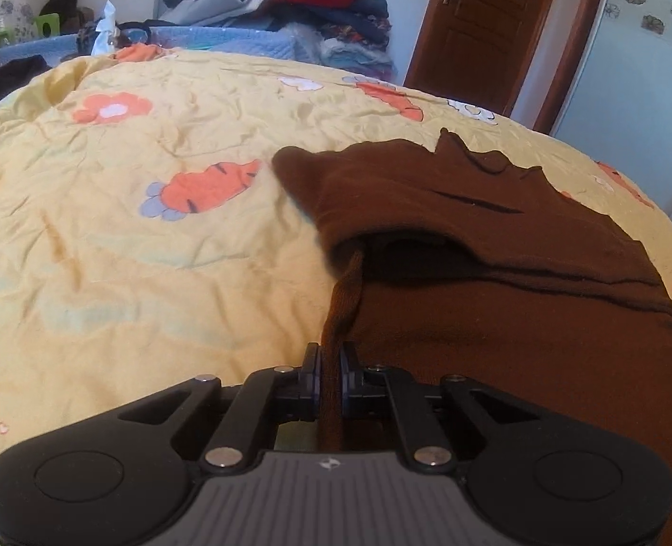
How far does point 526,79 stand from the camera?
2.113 m

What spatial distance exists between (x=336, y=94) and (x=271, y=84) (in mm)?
90

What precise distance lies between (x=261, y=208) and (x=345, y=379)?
153mm

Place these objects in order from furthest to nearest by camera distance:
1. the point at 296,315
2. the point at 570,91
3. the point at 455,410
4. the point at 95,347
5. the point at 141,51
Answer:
the point at 570,91 → the point at 141,51 → the point at 296,315 → the point at 95,347 → the point at 455,410

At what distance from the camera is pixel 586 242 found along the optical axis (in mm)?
289

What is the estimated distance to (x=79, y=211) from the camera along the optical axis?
0.187 metres

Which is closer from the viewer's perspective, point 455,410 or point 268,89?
point 455,410

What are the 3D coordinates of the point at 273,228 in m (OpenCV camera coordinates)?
(-0.039, -0.028, 0.218)

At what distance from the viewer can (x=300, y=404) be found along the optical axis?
0.094m

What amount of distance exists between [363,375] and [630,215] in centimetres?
63.4

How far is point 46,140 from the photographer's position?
0.233m

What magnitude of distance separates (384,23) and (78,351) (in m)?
2.256

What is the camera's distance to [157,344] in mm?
144

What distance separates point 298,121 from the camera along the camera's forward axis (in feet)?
1.120

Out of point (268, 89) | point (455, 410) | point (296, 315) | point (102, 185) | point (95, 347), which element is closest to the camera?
point (455, 410)

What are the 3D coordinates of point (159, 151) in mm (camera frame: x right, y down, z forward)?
(-144, -99, 254)

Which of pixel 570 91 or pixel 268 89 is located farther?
pixel 570 91

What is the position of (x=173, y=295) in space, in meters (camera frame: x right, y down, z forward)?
(-0.081, 0.011, 0.165)

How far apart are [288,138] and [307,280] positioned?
176 mm

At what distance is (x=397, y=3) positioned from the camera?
1.798 meters

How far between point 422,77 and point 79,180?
248.3cm

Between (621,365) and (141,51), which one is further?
(141,51)

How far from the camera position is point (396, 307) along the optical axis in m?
0.190
